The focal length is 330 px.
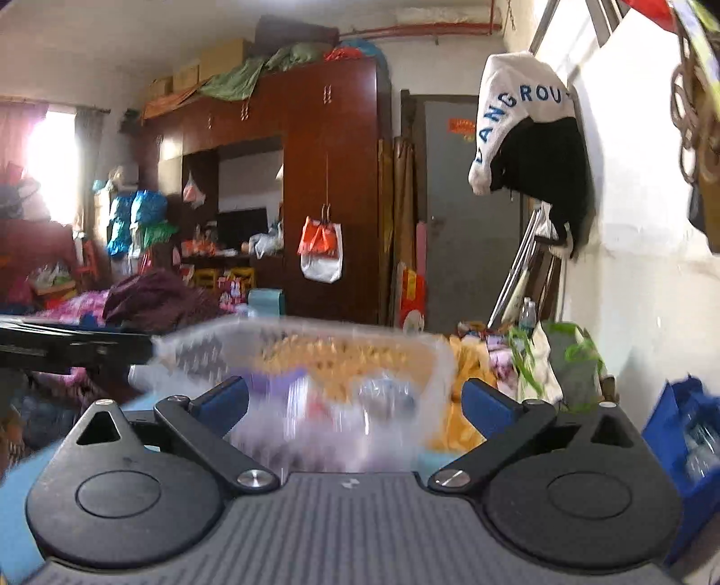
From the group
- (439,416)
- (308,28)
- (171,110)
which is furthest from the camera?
(171,110)

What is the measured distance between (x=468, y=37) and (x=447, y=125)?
104.9cm

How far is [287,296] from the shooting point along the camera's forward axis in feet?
8.734

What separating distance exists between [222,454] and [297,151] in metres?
2.665

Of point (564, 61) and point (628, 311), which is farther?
point (564, 61)

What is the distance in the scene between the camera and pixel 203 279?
2763 millimetres

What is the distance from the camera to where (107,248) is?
2687 mm

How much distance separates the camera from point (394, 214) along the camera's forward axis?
2585mm

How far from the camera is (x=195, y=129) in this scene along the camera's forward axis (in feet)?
8.669

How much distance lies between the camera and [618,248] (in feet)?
2.523

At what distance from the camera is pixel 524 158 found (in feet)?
3.300

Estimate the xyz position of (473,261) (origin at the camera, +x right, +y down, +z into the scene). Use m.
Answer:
(0.912, -0.306, 2.505)

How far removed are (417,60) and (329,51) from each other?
2.683 ft

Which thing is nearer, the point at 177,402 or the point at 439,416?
the point at 177,402

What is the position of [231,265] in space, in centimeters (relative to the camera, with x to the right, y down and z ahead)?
(-109.0, -31.2, 280.5)

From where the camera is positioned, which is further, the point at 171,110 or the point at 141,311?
the point at 171,110

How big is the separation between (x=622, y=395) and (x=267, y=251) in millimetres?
2561

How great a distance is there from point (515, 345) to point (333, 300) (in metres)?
1.954

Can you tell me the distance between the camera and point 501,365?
0.984 meters

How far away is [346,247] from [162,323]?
1.547 metres

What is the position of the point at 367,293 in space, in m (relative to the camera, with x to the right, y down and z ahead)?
(0.083, -0.057, 2.483)

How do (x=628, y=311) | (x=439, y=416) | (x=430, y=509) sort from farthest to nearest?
(x=628, y=311) > (x=439, y=416) > (x=430, y=509)

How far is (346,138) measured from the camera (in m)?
2.283
